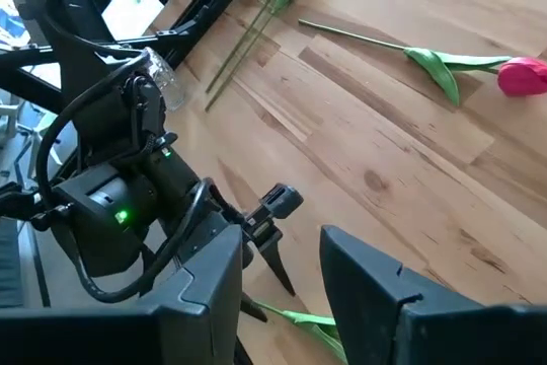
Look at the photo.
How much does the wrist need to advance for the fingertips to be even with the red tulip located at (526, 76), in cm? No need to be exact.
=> 23 cm more.
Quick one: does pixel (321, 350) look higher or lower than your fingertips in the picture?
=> Pixel (321, 350) is lower in the picture.
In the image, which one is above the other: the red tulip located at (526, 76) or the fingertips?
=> The red tulip located at (526, 76) appears above the fingertips in the image.
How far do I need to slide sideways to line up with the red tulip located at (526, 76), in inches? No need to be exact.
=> My estimate is 10 in right.
